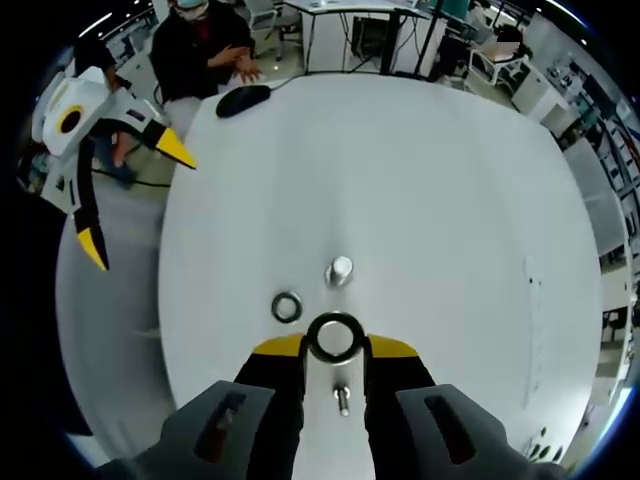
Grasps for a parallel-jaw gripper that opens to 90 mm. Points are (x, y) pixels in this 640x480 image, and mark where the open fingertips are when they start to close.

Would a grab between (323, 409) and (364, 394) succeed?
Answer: Yes

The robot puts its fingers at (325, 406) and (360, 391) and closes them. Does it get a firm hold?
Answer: Yes

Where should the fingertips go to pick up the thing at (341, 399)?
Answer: [[327, 405], [358, 395]]

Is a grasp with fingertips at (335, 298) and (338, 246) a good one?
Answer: Yes

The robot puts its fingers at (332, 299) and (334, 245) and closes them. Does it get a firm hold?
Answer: Yes

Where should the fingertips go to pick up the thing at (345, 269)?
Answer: [[336, 292], [342, 252]]

